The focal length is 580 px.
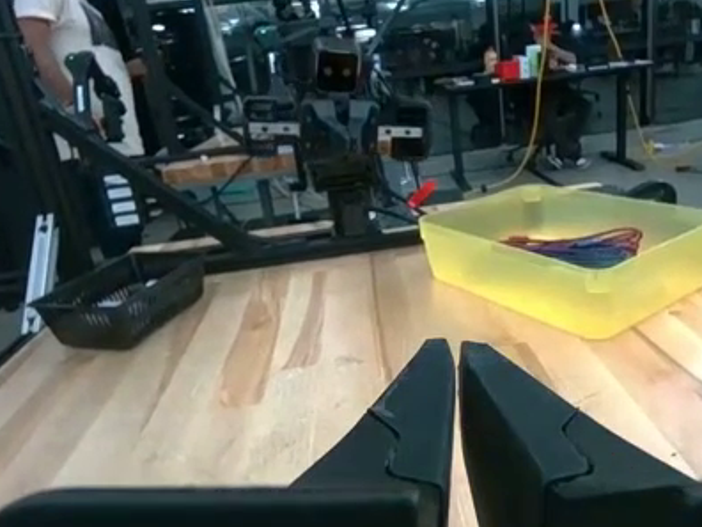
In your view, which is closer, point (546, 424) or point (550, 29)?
point (546, 424)

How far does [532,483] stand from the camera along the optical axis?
0.07m

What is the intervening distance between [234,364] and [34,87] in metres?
0.42

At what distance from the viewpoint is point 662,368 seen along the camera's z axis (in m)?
0.41

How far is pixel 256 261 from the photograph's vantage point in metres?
0.77

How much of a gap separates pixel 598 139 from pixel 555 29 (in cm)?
101.0

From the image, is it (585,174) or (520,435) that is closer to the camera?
(520,435)

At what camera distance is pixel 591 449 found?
64mm

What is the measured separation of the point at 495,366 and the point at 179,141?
1975 millimetres

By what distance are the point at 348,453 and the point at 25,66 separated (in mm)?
762

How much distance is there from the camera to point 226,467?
0.39 m

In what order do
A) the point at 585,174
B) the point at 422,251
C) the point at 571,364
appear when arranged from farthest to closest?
the point at 585,174 → the point at 422,251 → the point at 571,364

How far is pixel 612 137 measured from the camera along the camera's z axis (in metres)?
4.73

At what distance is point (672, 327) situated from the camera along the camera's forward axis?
45.6 cm

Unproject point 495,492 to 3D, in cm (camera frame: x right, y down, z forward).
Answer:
(2.1, 3.4, 8.3)

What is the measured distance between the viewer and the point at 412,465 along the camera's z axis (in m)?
0.06

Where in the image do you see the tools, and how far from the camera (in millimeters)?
(582, 245), 590 millimeters

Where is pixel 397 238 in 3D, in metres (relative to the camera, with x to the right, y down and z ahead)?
(0.063, -0.033, 0.763)
